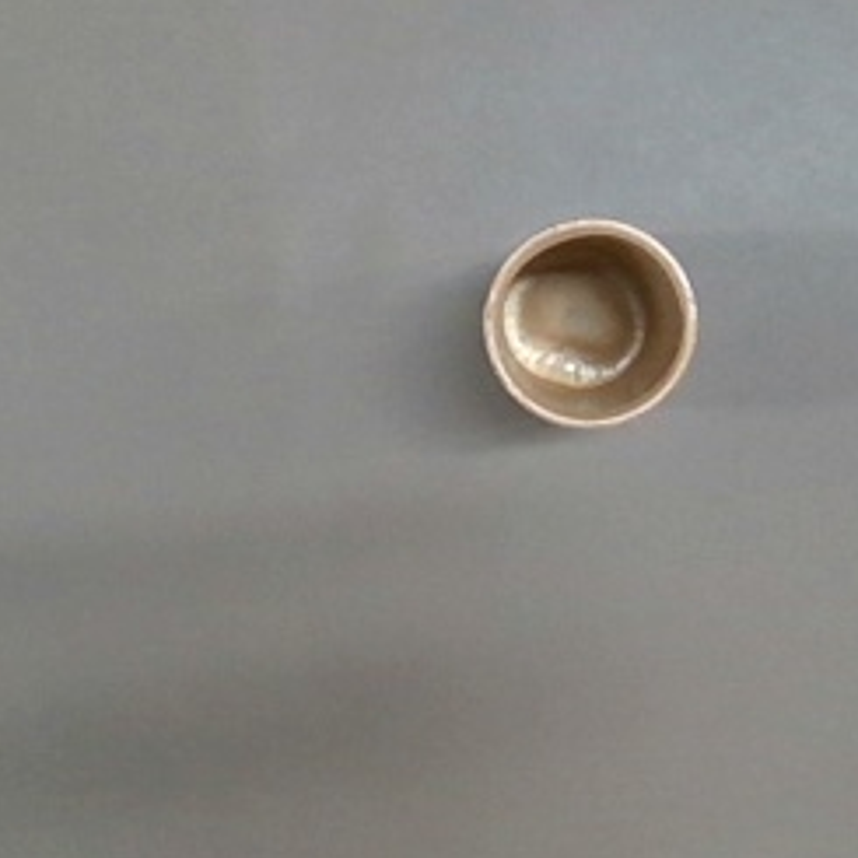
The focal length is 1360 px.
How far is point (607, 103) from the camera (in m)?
0.626
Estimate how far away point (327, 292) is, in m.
0.635
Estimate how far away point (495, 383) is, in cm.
64.1
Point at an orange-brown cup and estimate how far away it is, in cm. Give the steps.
Position in the image: (590, 306)
Endpoints: (590, 218), (590, 425)
Size in pixels = 425 − 218 = 207 px
True size ≈ 8.7 cm
Distance from the camera = focal length × true size / size in pixels = 1360 × 8.7 / 207 = 57.2 cm
